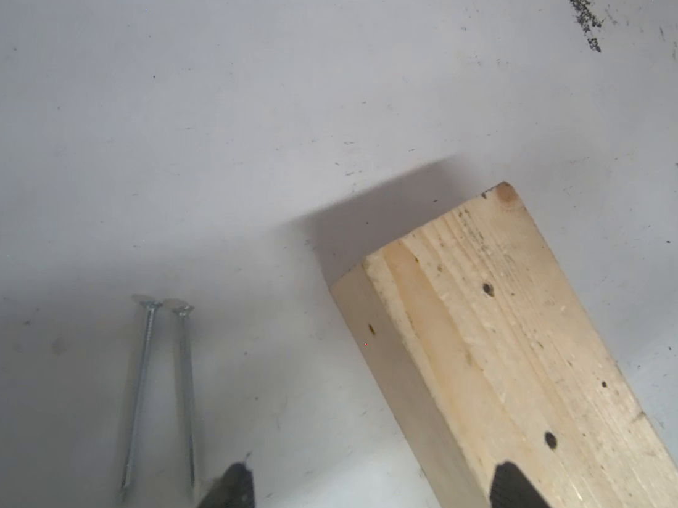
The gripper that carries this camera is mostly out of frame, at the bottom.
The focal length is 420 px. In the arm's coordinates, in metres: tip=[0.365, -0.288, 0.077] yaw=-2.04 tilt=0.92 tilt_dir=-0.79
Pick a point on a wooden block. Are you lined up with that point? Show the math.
Wooden block: pixel (502, 382)
Where the gripper would land if it went straight down: (302, 461)
Offset right in the picture ≈ 0.058 m
Offset up in the picture ≈ 0.024 m
Picture right, in the arm's axes = (cos(yaw), sin(yaw)) = (cos(-2.04), sin(-2.04)) = (-0.452, -0.892)
Picture up, in the arm's axes = (-sin(yaw), cos(yaw)) = (0.892, -0.452)
Move = offset right × picture right + offset up × picture up = 0.058 × (-0.452, -0.892) + 0.024 × (0.892, -0.452) = (-0.005, -0.063) m
Target = tip + move = (0.365, -0.288) + (-0.005, -0.063) = (0.360, -0.351) m
Length of the move = √((-0.005)² + (-0.063)²) = 0.063 m
Lined up (within 0.02 m)? 0.063 ≥ 0.02, so no
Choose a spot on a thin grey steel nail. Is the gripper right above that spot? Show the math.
Thin grey steel nail: pixel (148, 305)
Where the gripper would land if it went straight down: (302, 461)
Offset right in the picture ≈ -0.059 m
Offset up in the picture ≈ 0.048 m
Picture right, in the arm's axes = (cos(yaw), sin(yaw)) = (cos(-2.04), sin(-2.04)) = (-0.452, -0.892)
Picture up, in the arm's axes = (-sin(yaw), cos(yaw)) = (0.892, -0.452)
Move = offset right × picture right + offset up × picture up = -0.059 × (-0.452, -0.892) + 0.048 × (0.892, -0.452) = (0.069, 0.031) m
Target = tip + move = (0.365, -0.288) + (0.069, 0.031) = (0.434, -0.257) m
Length of the move = √(0.069² + 0.031²) = 0.076 m
Lined up (within 0.02 m)? 0.076 ≥ 0.02, so no
